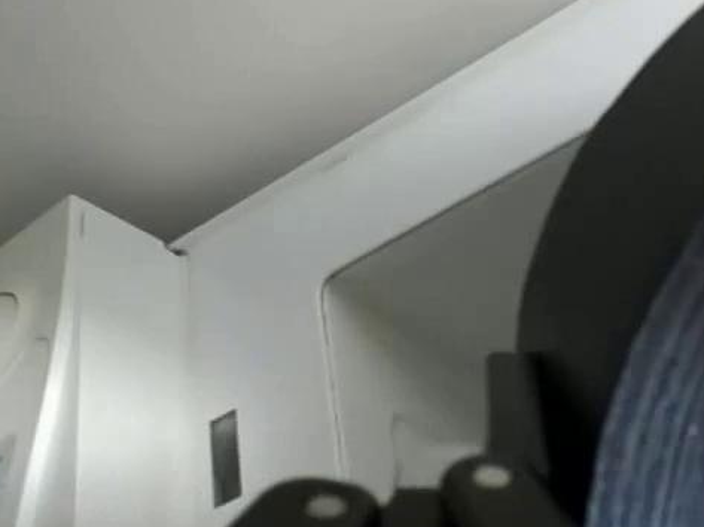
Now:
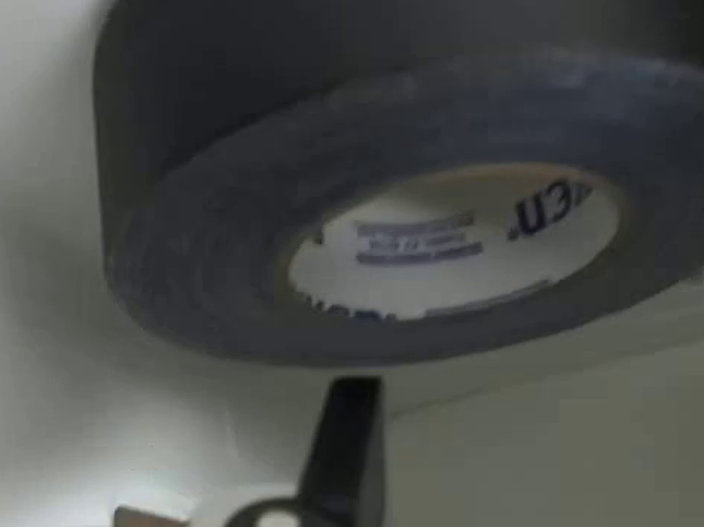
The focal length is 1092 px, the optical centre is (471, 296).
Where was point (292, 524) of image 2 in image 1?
on the gripper
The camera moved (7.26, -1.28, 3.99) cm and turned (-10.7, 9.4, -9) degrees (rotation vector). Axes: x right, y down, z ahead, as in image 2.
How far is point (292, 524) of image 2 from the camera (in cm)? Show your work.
Match in image 1: it moves with the camera, so can't triangulate
Estimated depth ~ 11.4 cm
